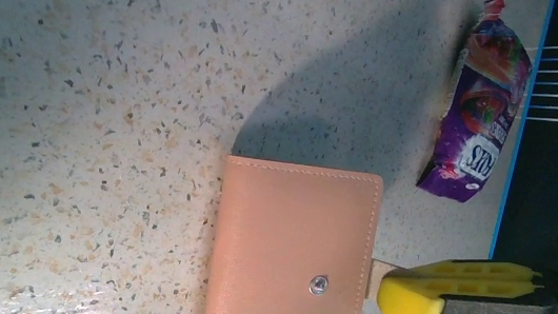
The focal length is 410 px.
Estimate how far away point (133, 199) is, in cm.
15.0
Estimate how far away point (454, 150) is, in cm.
33.4
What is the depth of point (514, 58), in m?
0.34
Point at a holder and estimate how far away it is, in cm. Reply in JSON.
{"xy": [293, 248], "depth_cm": 17.9}
